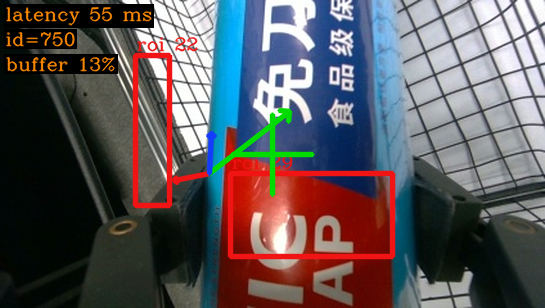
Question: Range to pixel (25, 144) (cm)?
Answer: ~99.0 centimetres

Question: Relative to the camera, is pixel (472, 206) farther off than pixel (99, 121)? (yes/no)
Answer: no

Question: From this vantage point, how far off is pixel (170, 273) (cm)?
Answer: ~7.7 centimetres

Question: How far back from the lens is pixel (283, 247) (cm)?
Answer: ~6.0 centimetres

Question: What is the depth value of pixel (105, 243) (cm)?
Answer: ~6.2 centimetres

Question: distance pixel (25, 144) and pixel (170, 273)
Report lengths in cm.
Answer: ~125.5 centimetres

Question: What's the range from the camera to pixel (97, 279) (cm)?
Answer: ~5.4 centimetres

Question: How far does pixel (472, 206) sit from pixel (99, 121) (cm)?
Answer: ~136.0 centimetres

